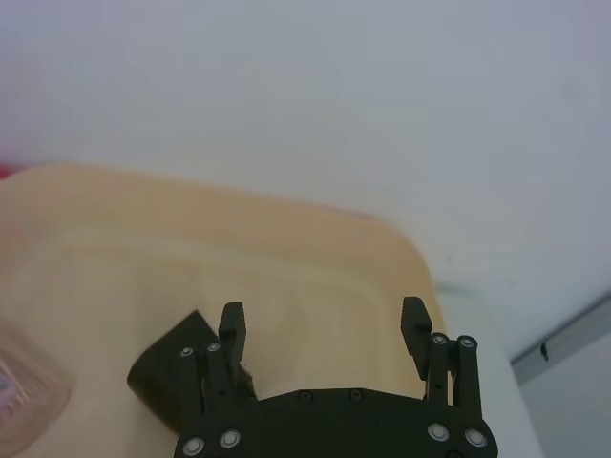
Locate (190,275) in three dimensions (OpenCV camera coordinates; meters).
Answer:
(-0.106, 0.042, 0.339)

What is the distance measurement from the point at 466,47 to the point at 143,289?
300 millimetres

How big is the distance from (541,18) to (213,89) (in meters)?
0.20

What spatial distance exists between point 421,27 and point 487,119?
0.08 m

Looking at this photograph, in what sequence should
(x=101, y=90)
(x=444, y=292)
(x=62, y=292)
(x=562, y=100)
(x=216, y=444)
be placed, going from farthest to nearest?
1. (x=444, y=292)
2. (x=62, y=292)
3. (x=101, y=90)
4. (x=562, y=100)
5. (x=216, y=444)

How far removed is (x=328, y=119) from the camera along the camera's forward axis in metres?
0.27

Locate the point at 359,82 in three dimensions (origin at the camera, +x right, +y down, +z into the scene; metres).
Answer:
(0.034, -0.095, 0.242)

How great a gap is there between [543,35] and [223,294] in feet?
0.96

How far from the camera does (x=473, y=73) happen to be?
0.23 meters

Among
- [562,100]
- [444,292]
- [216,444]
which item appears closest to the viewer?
[216,444]

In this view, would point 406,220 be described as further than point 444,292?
No

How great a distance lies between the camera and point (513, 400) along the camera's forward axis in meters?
0.34

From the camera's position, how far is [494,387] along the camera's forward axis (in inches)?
13.51

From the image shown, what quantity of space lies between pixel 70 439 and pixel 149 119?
0.23 meters

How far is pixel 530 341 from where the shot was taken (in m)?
0.45

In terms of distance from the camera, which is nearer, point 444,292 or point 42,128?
point 42,128

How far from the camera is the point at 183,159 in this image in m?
0.30

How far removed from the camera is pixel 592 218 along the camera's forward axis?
0.989 ft

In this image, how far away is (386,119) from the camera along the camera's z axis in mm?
260

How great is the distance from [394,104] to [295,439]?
216 millimetres

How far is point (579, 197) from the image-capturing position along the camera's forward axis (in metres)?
0.29

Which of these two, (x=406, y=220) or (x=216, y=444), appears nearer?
(x=216, y=444)

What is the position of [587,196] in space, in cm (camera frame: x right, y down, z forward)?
(21.6, -2.5, 28.5)
